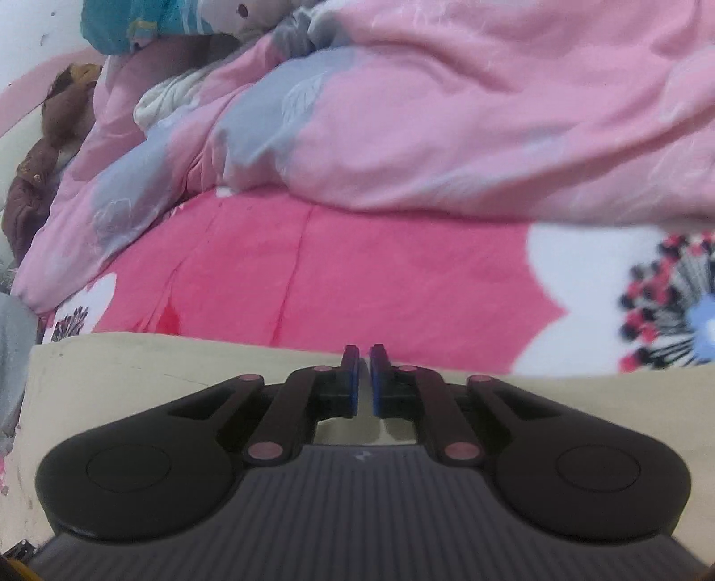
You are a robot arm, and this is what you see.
**How far is the pink flowered bedsheet at pixel <358, 277> from me, looking through this camera? A rough figure will do. Write unknown for anything that's not in the picture.**
20 cm

**Which is farther away in this picture, the spot at <433, 425> or the spot at <587, 42>?**
the spot at <587, 42>

**How far would I have to move to get from the spot at <480, 190> to the spot at <171, 228> in a straight line? A rough figure will do.**
34 cm

